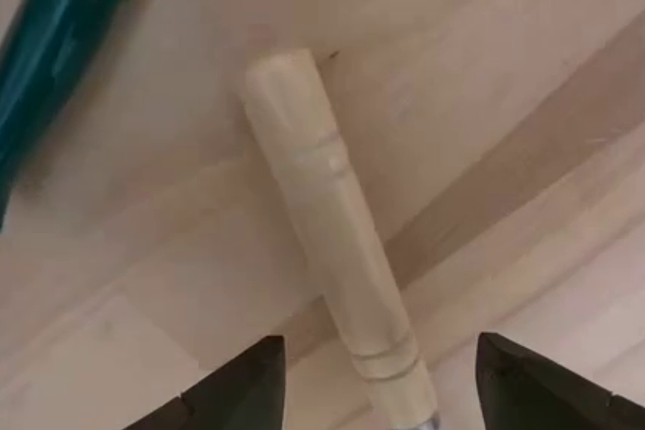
How wide is the wooden handle near column 284, row 94, so I know how far to open the claw? Answer: 0.7 in
